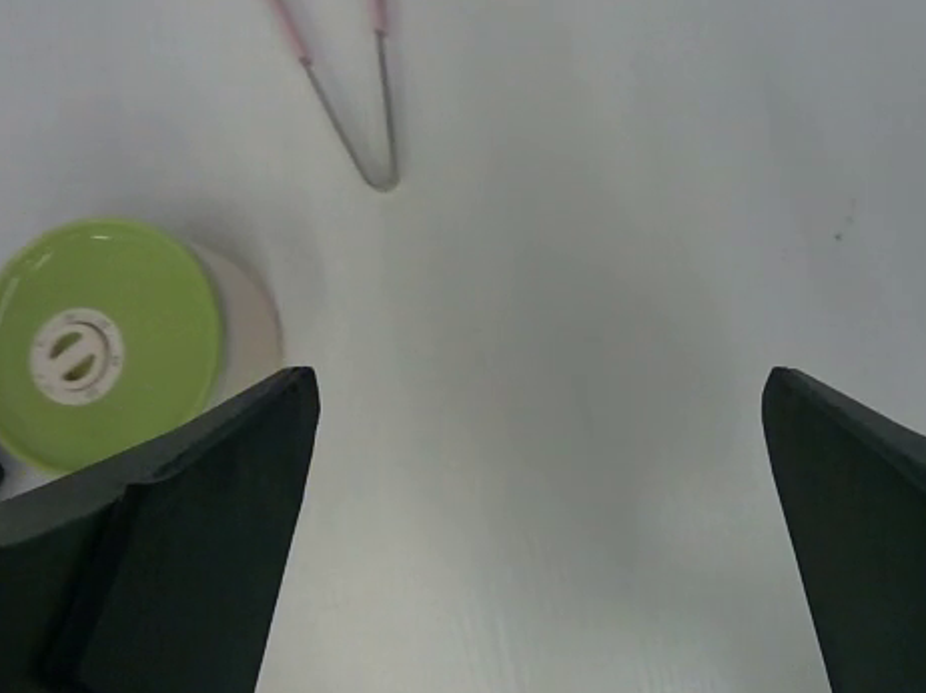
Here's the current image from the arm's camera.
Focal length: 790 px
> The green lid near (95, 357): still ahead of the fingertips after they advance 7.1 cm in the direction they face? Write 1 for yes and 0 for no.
1
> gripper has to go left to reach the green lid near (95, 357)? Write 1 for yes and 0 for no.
1
